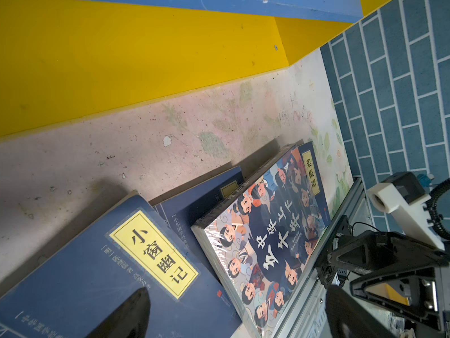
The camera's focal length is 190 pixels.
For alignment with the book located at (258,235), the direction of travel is right.
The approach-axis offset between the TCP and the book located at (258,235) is 5.4 inches.
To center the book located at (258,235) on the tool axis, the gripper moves 1.2 inches to the right and 3.2 inches down.
